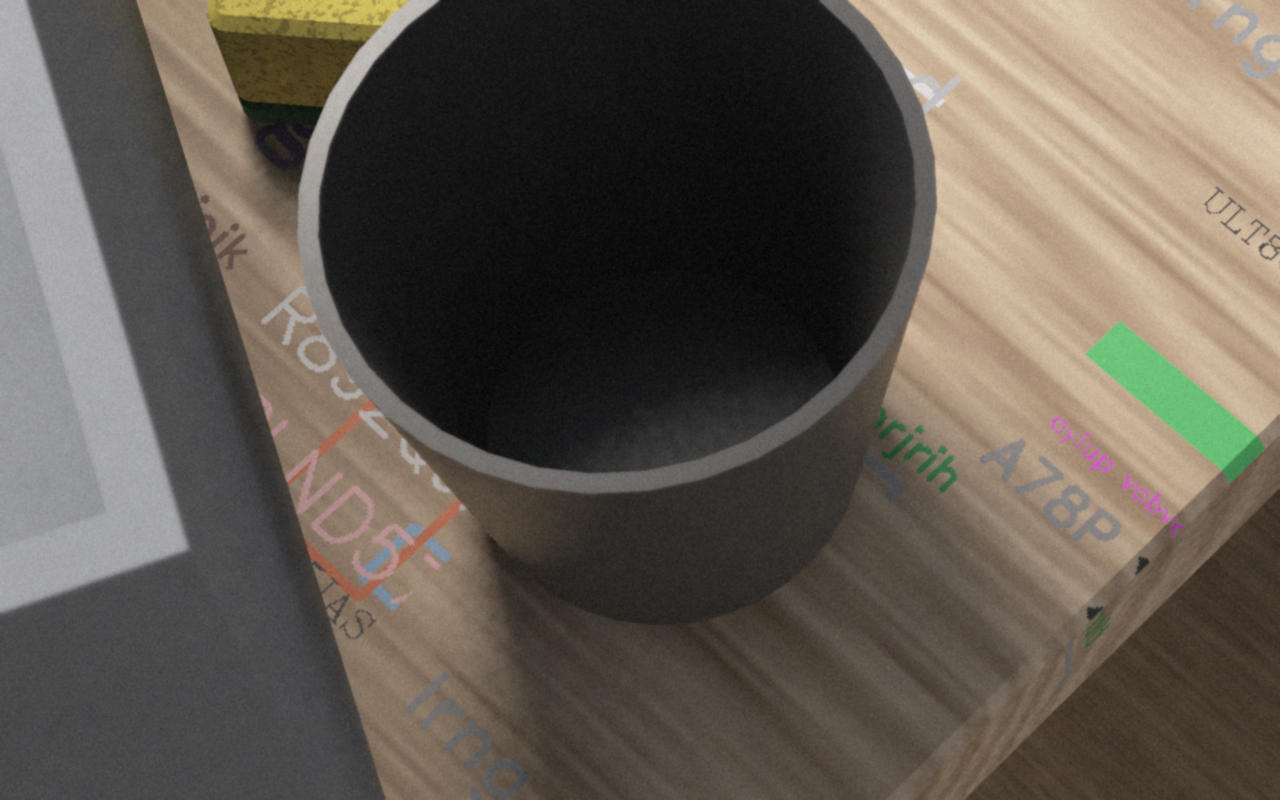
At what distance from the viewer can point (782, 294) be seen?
615 millimetres

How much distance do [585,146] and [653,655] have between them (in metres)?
0.08

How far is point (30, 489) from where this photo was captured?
61.8 centimetres

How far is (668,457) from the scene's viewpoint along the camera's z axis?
609 mm

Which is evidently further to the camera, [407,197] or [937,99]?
[937,99]

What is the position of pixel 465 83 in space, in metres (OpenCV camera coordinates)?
(-0.026, -0.048, 0.569)

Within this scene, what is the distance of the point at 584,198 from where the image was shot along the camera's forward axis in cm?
60.4

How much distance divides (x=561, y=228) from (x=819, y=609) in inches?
2.91

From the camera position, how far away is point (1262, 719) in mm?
1442

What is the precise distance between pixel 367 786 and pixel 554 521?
1.99 inches

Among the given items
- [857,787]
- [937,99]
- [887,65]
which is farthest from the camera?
[937,99]

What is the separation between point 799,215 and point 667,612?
6.6cm

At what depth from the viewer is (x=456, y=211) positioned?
0.59m

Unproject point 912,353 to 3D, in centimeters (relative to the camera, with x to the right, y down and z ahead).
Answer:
(4.5, -0.8, 61.7)

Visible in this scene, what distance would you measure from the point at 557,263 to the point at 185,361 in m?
0.16

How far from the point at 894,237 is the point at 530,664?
0.322ft

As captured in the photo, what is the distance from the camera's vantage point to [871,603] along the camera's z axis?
600mm

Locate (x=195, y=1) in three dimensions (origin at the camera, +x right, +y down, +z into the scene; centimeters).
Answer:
(-7.8, -7.0, 65.8)

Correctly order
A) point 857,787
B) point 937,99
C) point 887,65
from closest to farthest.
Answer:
point 887,65 → point 857,787 → point 937,99

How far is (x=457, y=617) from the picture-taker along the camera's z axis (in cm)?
60.5

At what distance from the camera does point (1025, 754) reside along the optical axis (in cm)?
144.5

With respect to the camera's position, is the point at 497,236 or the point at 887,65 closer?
the point at 887,65

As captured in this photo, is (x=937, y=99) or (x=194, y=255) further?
(x=937, y=99)
